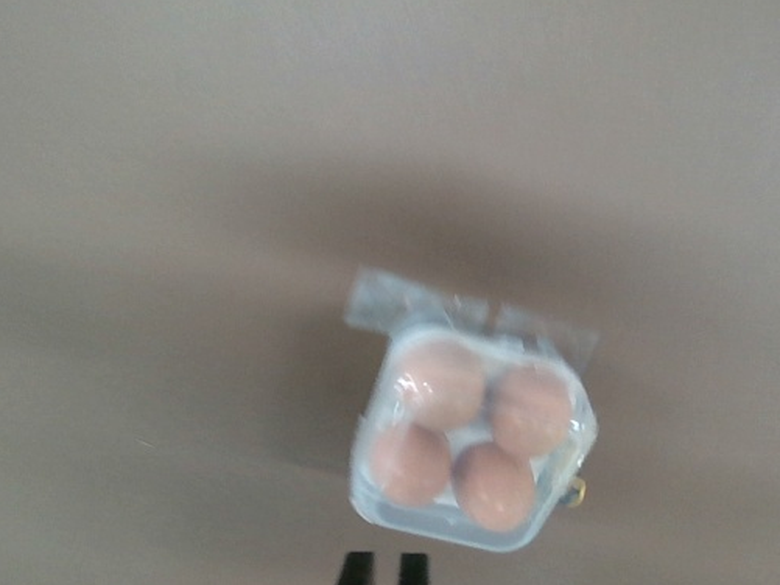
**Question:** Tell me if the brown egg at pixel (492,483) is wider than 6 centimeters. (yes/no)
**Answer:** No.

